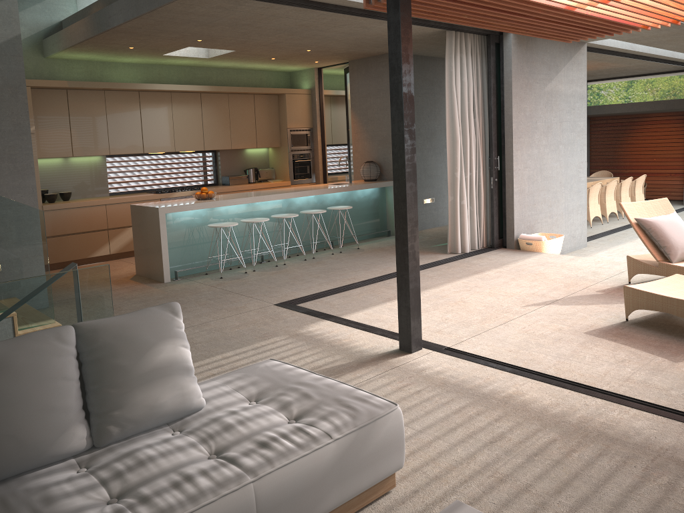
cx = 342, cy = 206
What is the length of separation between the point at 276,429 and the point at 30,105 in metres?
6.97

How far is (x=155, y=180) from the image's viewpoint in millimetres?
9812

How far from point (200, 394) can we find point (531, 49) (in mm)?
7136

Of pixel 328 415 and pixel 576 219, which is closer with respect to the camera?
pixel 328 415

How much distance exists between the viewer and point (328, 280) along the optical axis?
22.0 feet

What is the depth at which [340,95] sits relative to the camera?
11701mm

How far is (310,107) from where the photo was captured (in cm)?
1098

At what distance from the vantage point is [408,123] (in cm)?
416

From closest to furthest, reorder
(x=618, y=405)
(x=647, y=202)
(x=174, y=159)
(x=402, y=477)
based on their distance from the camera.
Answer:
(x=402, y=477), (x=618, y=405), (x=647, y=202), (x=174, y=159)

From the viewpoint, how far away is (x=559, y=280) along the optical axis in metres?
6.34

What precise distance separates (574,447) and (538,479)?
14.8 inches

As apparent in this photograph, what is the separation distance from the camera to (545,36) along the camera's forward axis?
7.52m

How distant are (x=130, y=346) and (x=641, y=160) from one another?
64.4 ft

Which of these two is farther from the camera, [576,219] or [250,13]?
[576,219]

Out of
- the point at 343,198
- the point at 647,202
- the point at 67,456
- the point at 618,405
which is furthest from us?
the point at 343,198

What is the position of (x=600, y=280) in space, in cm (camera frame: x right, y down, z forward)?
(273, 78, 623)

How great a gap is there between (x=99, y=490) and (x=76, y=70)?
26.1 ft

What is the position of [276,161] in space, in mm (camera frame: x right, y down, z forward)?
(-1211, -849, 10979)

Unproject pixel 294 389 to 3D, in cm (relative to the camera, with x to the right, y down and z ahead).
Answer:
(-22, 86, 278)

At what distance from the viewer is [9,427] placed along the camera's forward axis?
82.9 inches

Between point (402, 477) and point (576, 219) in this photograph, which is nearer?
point (402, 477)

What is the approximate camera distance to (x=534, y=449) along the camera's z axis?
2916 mm

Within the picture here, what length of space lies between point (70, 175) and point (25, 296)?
6.52 m
